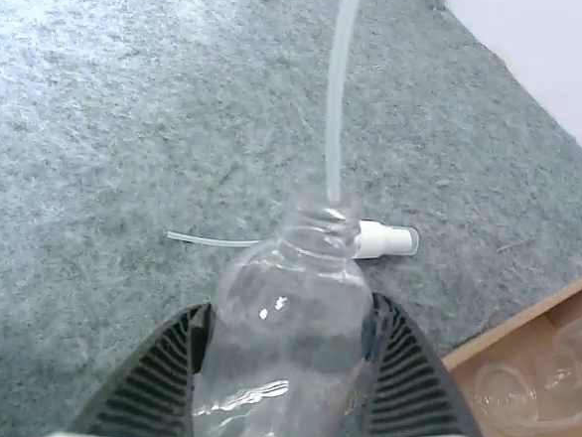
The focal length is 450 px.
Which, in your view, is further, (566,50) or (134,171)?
(566,50)

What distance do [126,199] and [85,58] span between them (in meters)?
0.117

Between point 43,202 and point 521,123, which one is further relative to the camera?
point 521,123

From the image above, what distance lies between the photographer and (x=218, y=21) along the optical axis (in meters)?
0.370

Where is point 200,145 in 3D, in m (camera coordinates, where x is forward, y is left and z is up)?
(0.299, 0.060, 0.048)

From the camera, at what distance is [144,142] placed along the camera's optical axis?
0.289 m

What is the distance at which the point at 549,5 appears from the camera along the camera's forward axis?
43.8 centimetres

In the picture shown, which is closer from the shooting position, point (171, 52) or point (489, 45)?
point (171, 52)

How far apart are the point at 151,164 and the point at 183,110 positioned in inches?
2.01

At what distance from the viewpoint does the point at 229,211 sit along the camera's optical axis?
278 millimetres

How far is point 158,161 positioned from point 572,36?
1.354 feet

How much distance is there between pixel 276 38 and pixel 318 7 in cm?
7.1

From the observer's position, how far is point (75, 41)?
319mm

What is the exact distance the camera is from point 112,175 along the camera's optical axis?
27.1cm

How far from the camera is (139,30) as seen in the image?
1.116 ft

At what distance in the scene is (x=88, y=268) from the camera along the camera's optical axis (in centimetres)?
23.9

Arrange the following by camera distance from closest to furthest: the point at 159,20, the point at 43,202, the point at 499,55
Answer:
the point at 43,202
the point at 159,20
the point at 499,55

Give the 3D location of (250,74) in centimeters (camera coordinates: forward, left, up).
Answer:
(34.7, 3.1, 11.0)

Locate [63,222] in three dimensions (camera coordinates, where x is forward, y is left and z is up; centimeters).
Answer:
(24.9, 12.4, -0.2)

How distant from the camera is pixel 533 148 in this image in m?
0.410

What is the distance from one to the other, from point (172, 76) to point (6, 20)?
115 millimetres

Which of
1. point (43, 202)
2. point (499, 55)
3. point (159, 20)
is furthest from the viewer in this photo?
point (499, 55)
